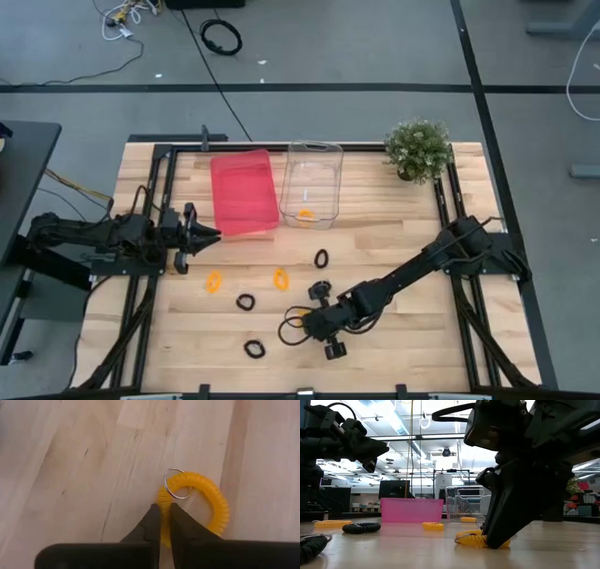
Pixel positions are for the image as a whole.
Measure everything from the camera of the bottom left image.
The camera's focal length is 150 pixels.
Which of pixel (129, 559) or the orange spring keychain located at (199, 501) is the shorter distance from the camera?
pixel (129, 559)
Estimate the distance between the camera and pixel (214, 490). Measure in mm. A rough figure will do. Digits only.
109
Of the two, pixel (143, 526) and pixel (198, 481), which is closest to the camera?
pixel (143, 526)
Is pixel (213, 551) more in the foreground than pixel (210, 493)?
yes
Compute the depth of pixel (195, 484) in camera coordinates. Measure in mm. A rough figure will do. Digits only.
110
